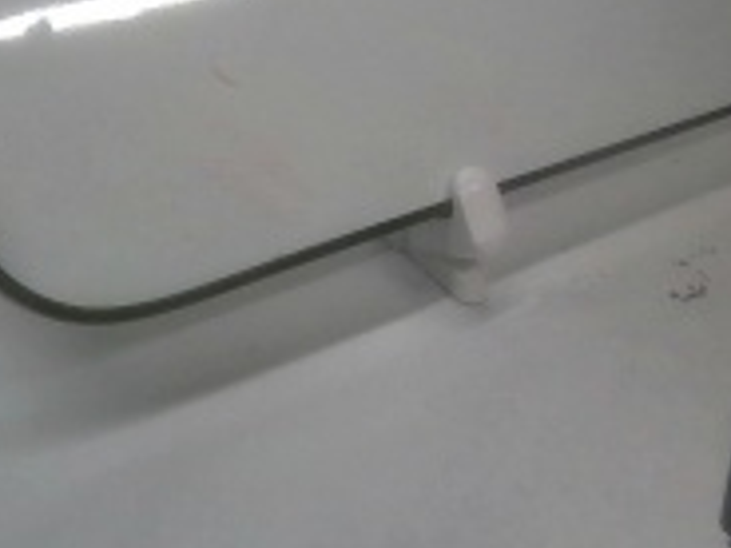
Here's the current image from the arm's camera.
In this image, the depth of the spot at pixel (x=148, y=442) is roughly 7.3 inches.
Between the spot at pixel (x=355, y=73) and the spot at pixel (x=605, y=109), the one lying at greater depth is the spot at pixel (x=605, y=109).
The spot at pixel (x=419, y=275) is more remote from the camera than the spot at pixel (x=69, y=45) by 2.7 inches.
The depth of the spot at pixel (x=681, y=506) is 7.7 inches.
